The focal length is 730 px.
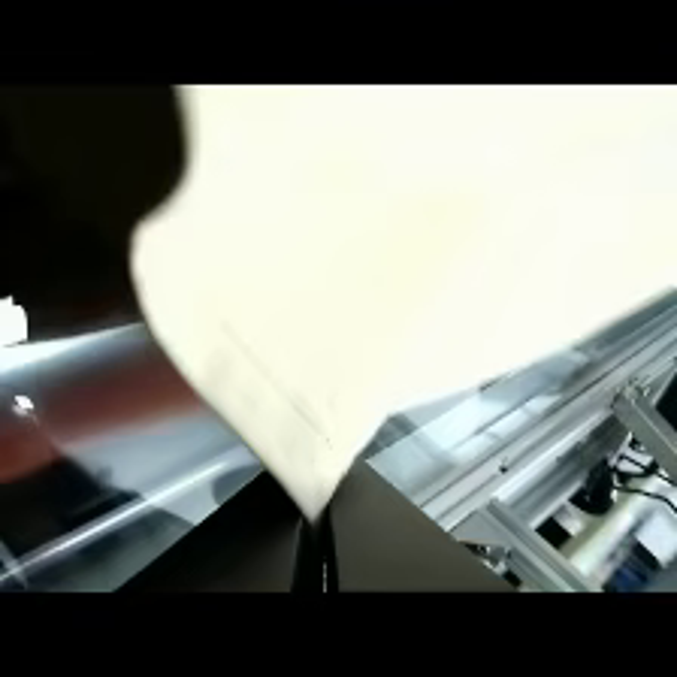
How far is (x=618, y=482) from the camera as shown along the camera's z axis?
73.7cm

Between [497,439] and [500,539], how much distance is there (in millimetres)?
65

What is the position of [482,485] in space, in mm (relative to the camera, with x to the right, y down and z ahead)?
(106, 86, 462)

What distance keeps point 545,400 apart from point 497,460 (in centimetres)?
5.3

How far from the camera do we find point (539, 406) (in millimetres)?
480

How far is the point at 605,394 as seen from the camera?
0.543 meters

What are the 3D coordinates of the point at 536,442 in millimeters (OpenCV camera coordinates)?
(151, 64, 497)

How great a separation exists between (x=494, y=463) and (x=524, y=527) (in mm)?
47

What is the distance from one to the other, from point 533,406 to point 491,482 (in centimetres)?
5.6

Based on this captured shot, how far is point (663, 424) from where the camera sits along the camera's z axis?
20.97 inches

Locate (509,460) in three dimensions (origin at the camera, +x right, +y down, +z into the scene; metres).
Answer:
(0.128, 0.073, 0.481)

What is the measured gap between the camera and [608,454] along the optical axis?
697 mm

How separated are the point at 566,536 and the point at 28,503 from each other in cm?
70.2

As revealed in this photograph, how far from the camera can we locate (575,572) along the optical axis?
0.417 m

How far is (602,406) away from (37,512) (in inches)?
17.34

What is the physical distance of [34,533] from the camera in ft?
0.721

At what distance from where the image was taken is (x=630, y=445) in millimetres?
714

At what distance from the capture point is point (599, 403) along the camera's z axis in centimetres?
54.0
